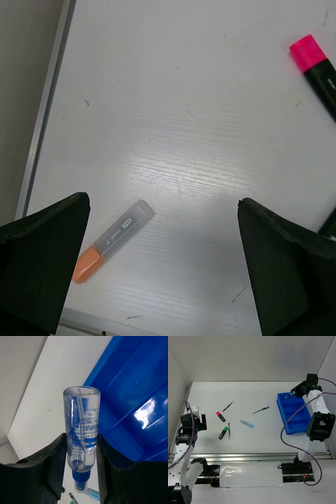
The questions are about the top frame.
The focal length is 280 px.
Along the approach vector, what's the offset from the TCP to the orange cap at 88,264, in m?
0.026
